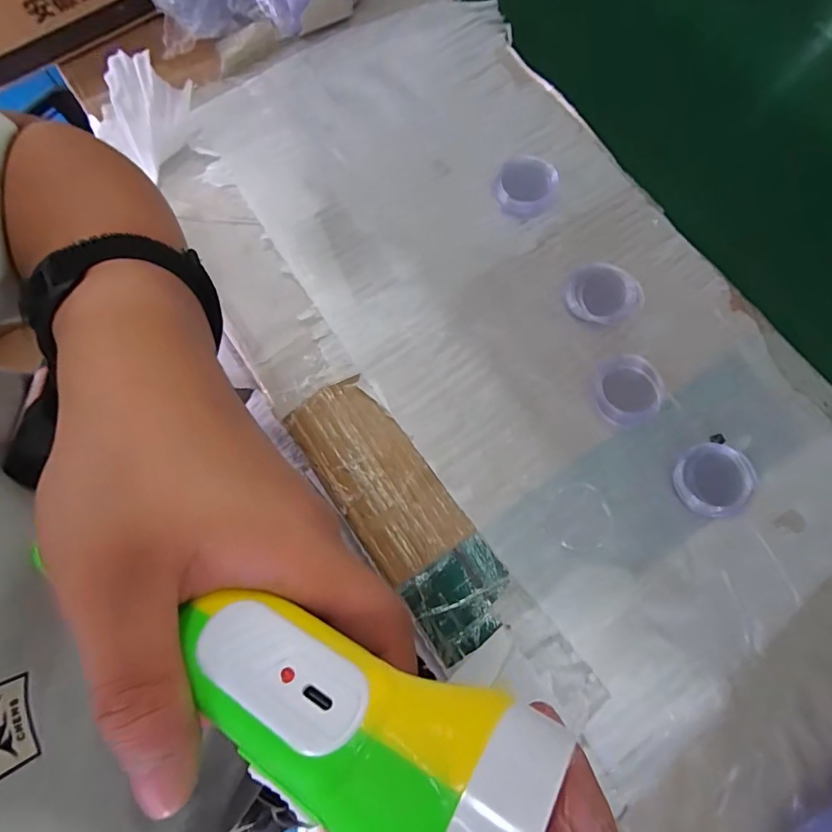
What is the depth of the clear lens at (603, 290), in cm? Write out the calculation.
Endpoints: (563, 293), (643, 293)
True span ≈ 5.8 cm
Apparent span = 643 - 563 = 80 px
Focal length ≈ 480 px
Distance = focal length × true span / apparent span = 480 × 5.8 / 80 = 34.8 cm
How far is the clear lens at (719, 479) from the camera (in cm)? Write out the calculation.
Endpoints: (672, 479), (757, 479)
True span ≈ 5.6 cm
Apparent span = 757 - 672 = 85 px
Distance = focal length × true span / apparent span = 480 × 5.6 / 85 = 31.6 cm
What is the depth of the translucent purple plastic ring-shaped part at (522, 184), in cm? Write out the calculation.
Endpoints: (493, 186), (557, 186)
True span ≈ 5.1 cm
Apparent span = 557 - 493 = 64 px
Distance = focal length × true span / apparent span = 480 × 5.1 / 64 = 38.2 cm
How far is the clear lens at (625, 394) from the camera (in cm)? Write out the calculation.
Endpoints: (594, 390), (665, 390)
True span ≈ 5.0 cm
Apparent span = 665 - 594 = 71 px
Distance = focal length × true span / apparent span = 480 × 5.0 / 71 = 33.8 cm
